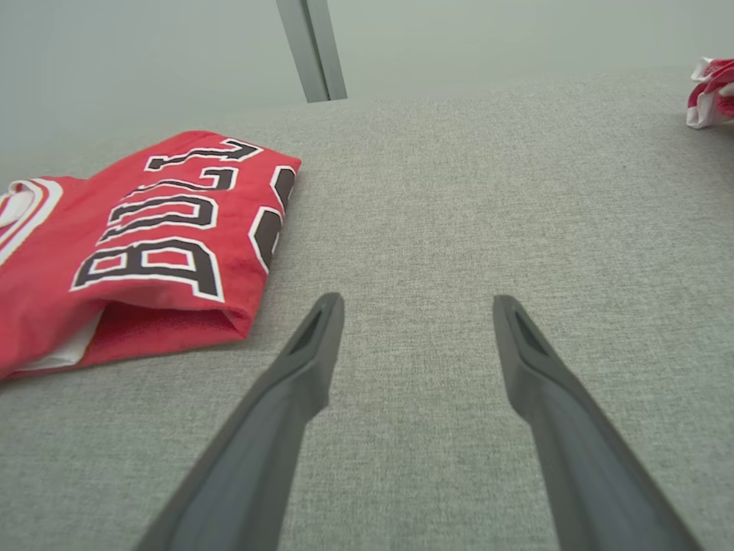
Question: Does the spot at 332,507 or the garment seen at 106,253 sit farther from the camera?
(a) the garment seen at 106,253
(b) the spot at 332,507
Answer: (a) the garment seen at 106,253

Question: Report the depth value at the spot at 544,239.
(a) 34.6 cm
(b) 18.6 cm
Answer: (b) 18.6 cm

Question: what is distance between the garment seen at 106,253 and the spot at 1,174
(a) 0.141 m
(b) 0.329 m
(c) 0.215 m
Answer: (b) 0.329 m

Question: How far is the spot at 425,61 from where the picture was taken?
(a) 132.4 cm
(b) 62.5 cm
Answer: (b) 62.5 cm

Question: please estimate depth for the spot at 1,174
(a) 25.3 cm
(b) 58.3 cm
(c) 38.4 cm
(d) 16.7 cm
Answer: (c) 38.4 cm

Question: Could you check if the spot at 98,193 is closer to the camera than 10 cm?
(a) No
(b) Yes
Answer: (a) No

